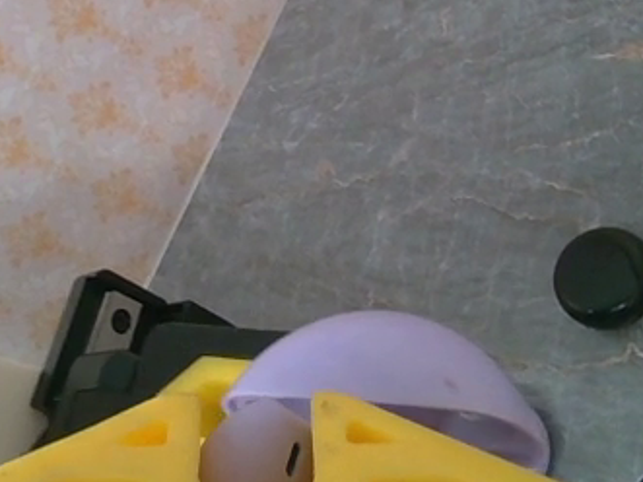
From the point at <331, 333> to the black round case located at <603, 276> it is 28.7 centimetres.
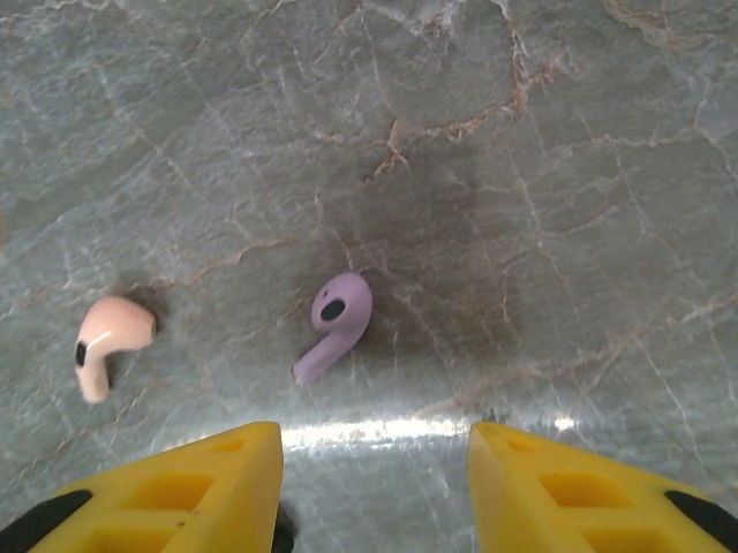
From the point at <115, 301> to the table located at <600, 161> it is 12.2 centimetres.
